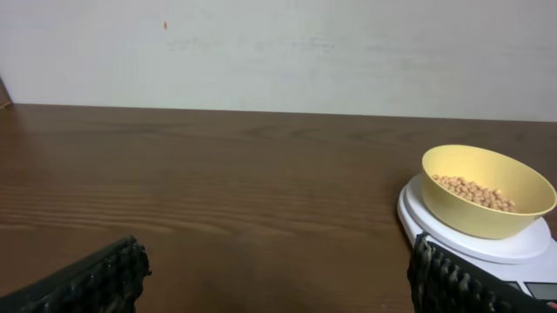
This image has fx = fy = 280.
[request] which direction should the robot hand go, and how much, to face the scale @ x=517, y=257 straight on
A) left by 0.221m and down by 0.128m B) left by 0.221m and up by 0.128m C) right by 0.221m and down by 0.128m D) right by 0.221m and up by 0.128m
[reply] C
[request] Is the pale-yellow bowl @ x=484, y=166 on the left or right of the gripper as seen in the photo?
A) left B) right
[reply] B
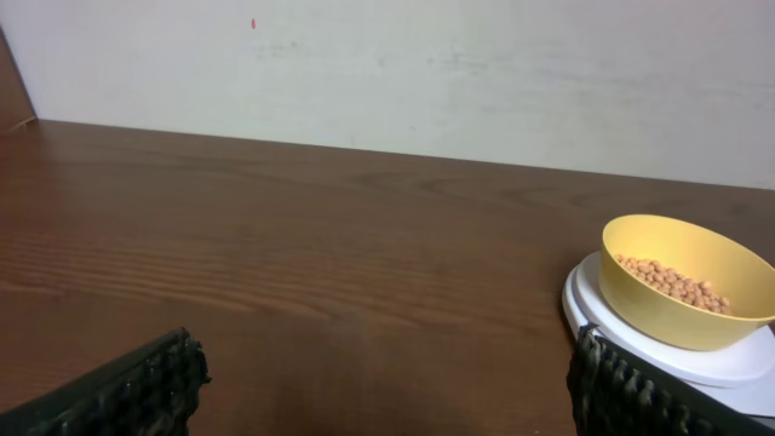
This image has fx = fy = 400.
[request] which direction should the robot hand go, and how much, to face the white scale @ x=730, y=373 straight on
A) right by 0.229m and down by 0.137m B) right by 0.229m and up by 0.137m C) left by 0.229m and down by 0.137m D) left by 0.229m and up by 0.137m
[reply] A
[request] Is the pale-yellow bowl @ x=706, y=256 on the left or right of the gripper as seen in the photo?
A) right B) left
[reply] A
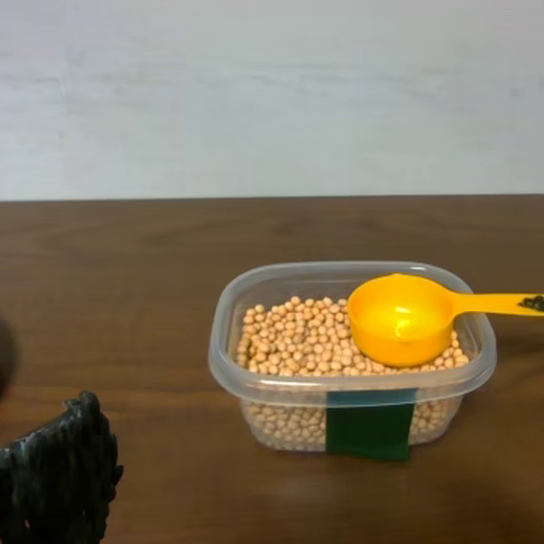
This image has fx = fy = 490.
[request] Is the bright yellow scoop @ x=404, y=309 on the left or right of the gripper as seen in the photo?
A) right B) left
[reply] A
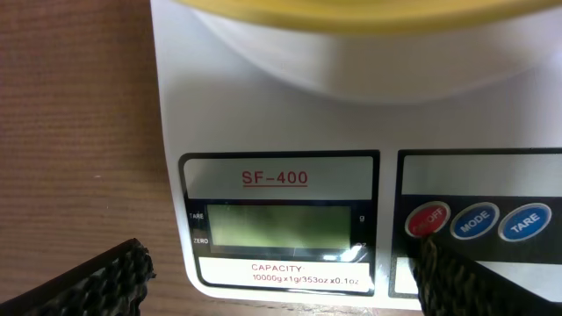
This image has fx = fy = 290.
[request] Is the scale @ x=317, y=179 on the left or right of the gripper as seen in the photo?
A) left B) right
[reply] B
